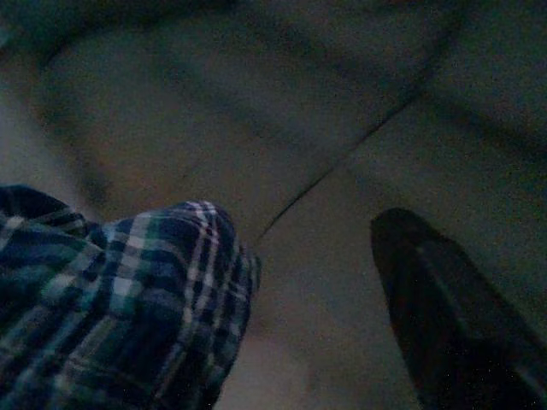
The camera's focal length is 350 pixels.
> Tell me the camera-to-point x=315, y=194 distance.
approx. 19.6 inches
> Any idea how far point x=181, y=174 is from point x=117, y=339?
approx. 16.9 inches
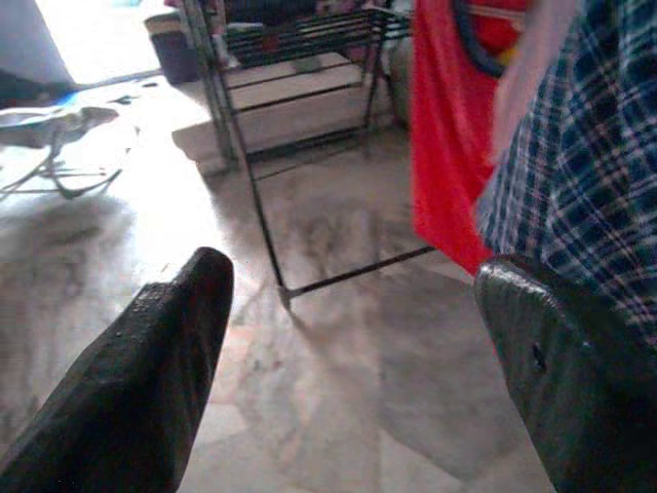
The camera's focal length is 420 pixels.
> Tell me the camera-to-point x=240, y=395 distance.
approx. 33.4 inches
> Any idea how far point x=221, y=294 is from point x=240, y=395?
approx. 32.6 inches
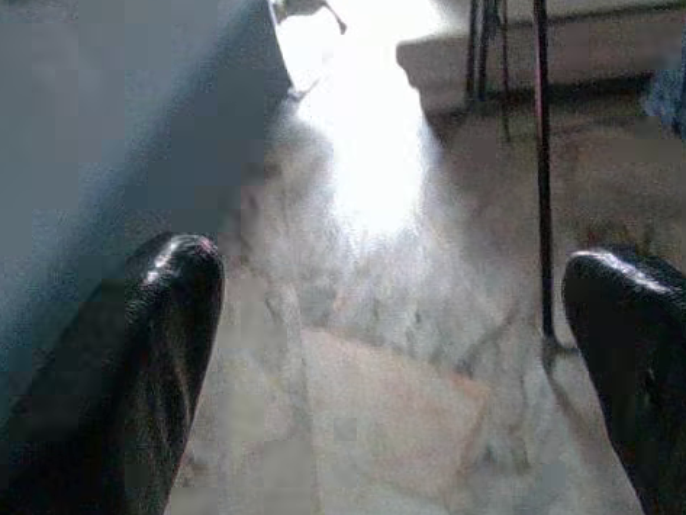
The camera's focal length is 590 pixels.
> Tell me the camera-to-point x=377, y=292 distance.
approx. 41.1 inches
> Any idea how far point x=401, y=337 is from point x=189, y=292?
approx. 35.2 inches
